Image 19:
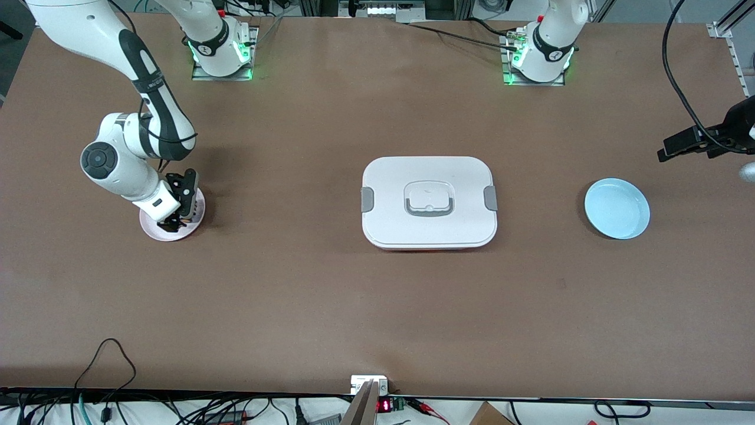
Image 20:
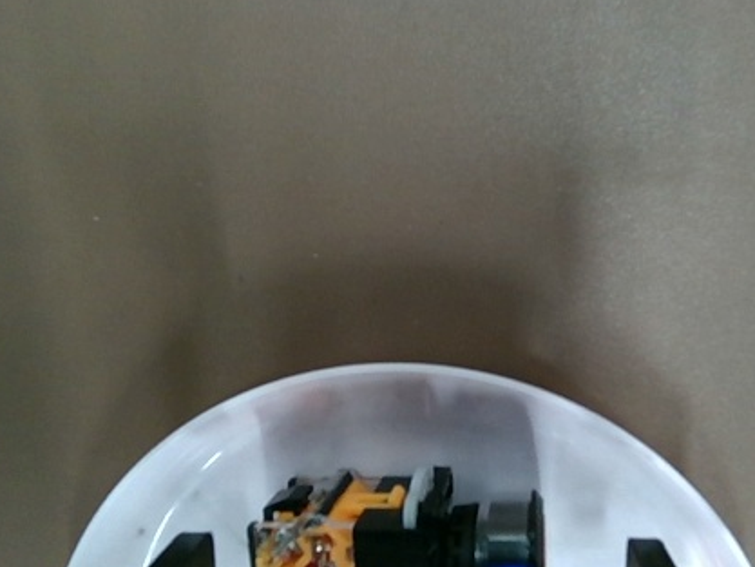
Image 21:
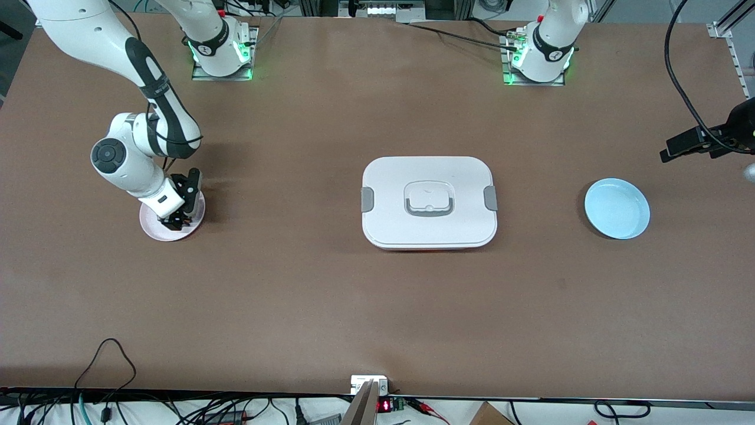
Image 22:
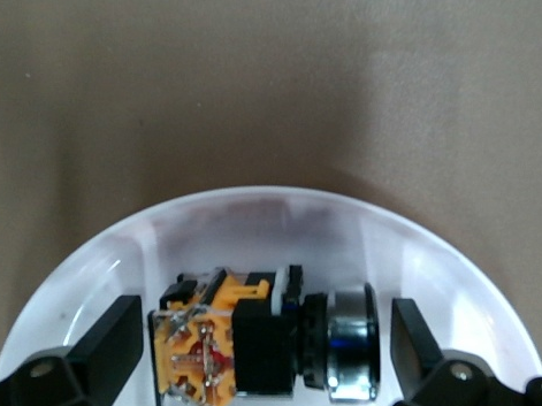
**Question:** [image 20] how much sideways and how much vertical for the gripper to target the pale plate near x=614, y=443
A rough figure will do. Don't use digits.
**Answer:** right: four centimetres / up: three centimetres

